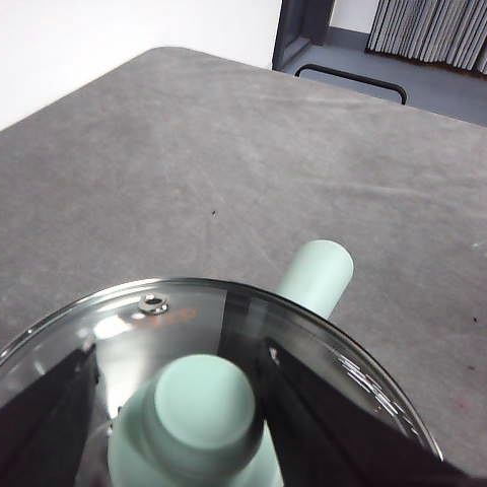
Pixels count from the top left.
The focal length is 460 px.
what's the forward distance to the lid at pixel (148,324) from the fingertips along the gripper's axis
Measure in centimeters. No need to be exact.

around 6 cm

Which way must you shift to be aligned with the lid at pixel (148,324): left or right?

left

